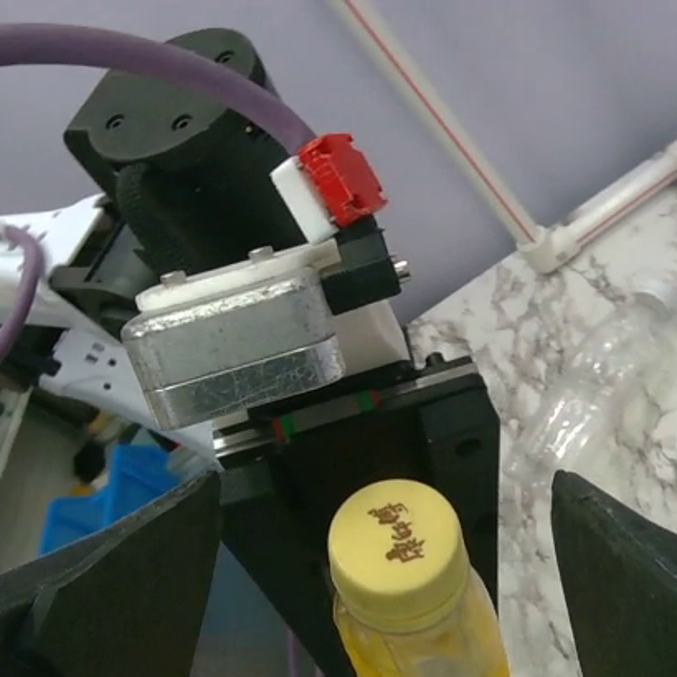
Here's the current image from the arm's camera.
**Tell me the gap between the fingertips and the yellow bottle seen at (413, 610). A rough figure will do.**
~1 inch

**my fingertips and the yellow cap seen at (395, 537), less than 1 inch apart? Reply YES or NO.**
YES

